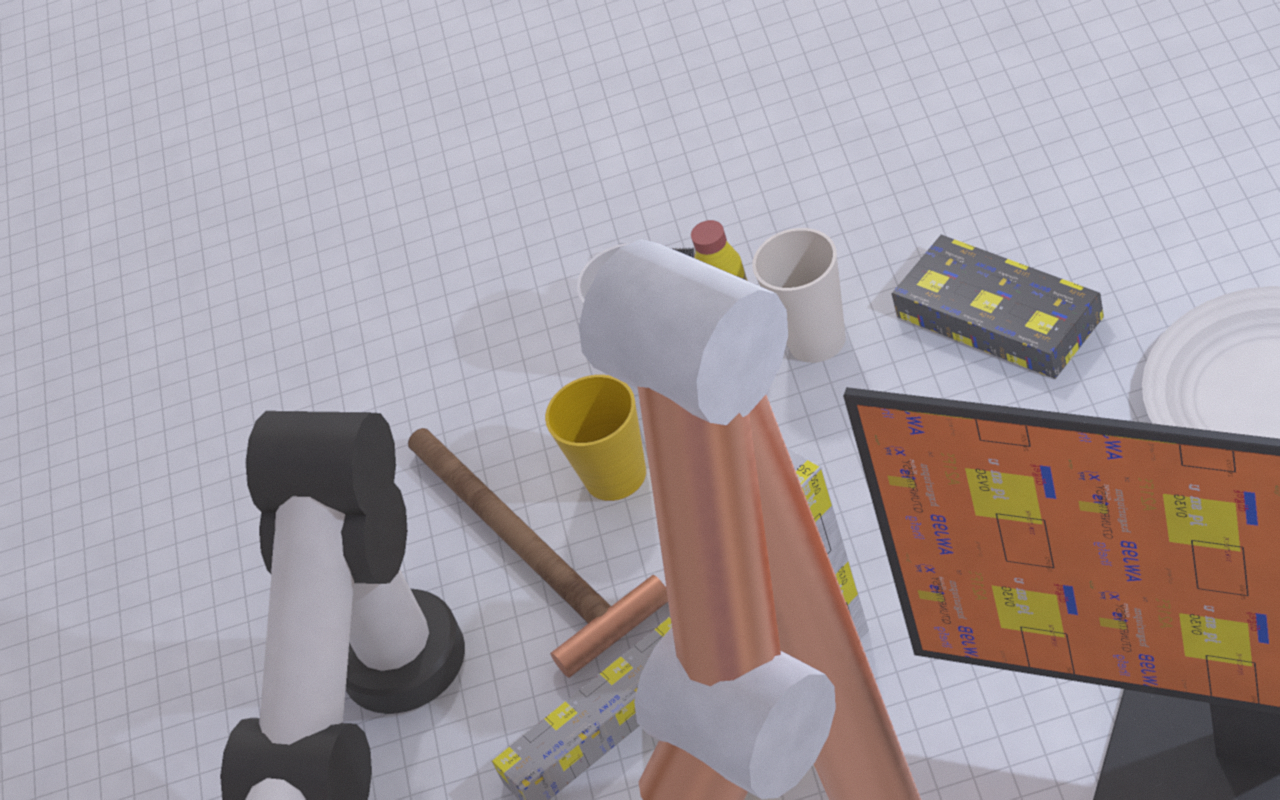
Prompt: depth of the cup near <805, 290>
Response: about 2.21 m

Prompt: Of the spot at pixel <733, 330> and the spot at pixel <591, 653>, which sits deeper in the scene?
Response: the spot at pixel <591, 653>

Prompt: If you stretched a string from the spot at pixel <1050, 55> straight to the spot at pixel <1121, 674>, how long would it be?
Response: about 0.82 m

Prompt: For the hammer near <545, 562> and the spot at pixel <1164, 681>, which is farther from the camera?
Response: the hammer near <545, 562>

Prompt: Camera distance of the box near <998, 305>?
Response: about 2.24 m

Prompt: What's the z-distance of the spot at pixel <1121, 674> from the camera?
Response: about 1.86 m

